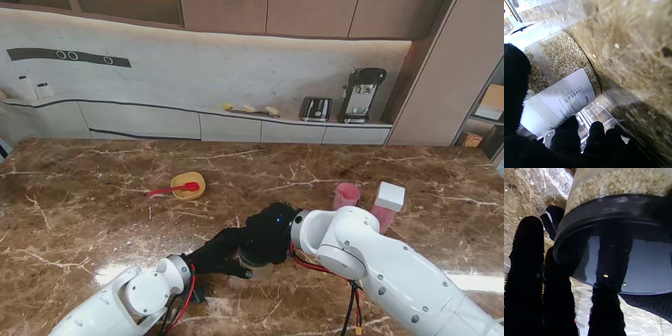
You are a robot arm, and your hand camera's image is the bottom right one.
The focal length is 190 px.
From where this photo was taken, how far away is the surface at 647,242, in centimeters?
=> approx. 9.9 cm
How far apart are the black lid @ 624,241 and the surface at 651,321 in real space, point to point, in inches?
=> approx. 17.9 in
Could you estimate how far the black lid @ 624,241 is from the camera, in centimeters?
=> approx. 10.1 cm
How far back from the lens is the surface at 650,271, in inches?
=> approx. 4.6 in
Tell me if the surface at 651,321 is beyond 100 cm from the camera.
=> no
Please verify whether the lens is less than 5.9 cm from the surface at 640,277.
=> no
